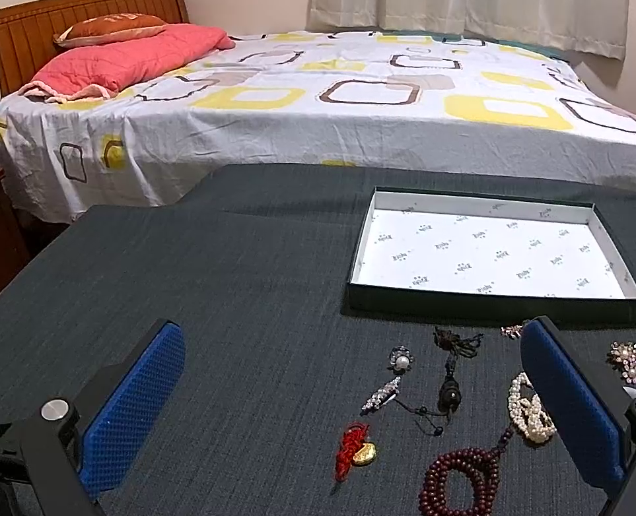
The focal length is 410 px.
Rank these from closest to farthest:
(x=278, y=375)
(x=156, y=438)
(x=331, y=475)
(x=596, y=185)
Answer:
(x=331, y=475) < (x=156, y=438) < (x=278, y=375) < (x=596, y=185)

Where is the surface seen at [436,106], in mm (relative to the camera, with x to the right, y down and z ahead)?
(234, -300, 747)

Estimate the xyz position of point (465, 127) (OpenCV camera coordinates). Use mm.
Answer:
(260, -229, 661)

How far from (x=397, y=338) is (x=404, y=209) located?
0.234m

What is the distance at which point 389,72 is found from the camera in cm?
105.3

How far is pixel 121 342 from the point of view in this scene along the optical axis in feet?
1.257

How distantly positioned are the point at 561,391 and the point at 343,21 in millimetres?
2097

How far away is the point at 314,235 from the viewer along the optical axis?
1.715 feet

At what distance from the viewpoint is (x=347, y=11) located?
5.771 feet

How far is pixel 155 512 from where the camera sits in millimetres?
242

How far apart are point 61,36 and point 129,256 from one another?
1.332 metres

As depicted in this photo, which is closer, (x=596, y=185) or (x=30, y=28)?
(x=596, y=185)

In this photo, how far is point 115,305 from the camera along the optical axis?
428mm

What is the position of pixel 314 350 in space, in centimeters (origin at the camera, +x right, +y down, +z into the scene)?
(-0.4, 8.6, 37.3)

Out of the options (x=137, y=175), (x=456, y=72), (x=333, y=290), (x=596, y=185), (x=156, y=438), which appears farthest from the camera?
(x=456, y=72)

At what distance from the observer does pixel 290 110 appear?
770mm

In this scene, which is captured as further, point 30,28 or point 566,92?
point 30,28

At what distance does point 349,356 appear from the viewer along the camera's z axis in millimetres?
364

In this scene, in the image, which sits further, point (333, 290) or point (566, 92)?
point (566, 92)

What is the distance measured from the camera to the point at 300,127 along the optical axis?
29.43 inches

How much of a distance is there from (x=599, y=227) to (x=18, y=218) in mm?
1582

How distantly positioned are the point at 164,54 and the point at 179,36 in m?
0.186

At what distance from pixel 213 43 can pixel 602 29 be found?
74.15 inches
